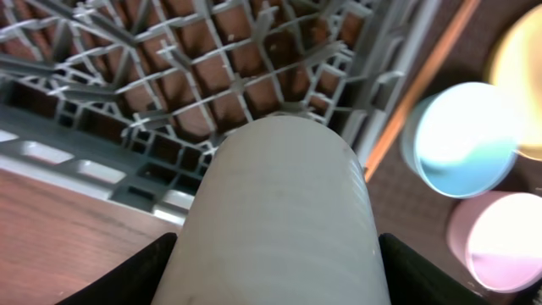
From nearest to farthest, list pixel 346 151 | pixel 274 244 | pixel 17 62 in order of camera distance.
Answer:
1. pixel 274 244
2. pixel 346 151
3. pixel 17 62

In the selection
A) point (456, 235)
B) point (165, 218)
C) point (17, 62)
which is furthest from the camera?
point (456, 235)

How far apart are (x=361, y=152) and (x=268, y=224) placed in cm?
16.0

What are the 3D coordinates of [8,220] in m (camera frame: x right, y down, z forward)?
(-0.264, 0.067, 0.272)

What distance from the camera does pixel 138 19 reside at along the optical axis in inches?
9.70

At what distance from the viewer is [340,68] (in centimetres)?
28.1

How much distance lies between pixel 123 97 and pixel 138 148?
5.0 cm

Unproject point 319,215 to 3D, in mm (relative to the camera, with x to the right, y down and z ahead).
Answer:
(12, 16, 73)

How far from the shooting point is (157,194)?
0.213 m

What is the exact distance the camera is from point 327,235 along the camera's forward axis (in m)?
0.069

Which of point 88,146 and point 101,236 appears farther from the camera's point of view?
point 101,236

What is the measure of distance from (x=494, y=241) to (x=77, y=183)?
0.475 m

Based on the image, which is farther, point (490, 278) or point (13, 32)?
point (490, 278)

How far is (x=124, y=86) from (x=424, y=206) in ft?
1.179

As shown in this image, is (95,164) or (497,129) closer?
(95,164)

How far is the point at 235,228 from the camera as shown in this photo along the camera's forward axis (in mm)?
69

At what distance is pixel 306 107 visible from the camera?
28.1 cm

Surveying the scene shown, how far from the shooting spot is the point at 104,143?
25.4cm

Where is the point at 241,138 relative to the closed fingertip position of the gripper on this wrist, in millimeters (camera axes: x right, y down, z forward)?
(-10, -39, 5)

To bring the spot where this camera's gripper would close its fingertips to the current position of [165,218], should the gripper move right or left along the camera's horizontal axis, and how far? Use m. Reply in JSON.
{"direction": "left", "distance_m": 0.076}

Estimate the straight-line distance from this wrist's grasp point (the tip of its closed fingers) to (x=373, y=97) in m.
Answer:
0.174

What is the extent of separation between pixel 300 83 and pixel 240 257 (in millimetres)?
240

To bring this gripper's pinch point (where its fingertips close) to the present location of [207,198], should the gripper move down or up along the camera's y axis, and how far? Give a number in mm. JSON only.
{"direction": "up", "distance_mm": 20}

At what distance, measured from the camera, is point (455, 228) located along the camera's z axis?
332mm

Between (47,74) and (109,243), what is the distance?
0.574 feet

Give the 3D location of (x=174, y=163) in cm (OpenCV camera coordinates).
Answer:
(-9.8, 1.1, 27.4)

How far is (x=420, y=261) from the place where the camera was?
0.071 metres
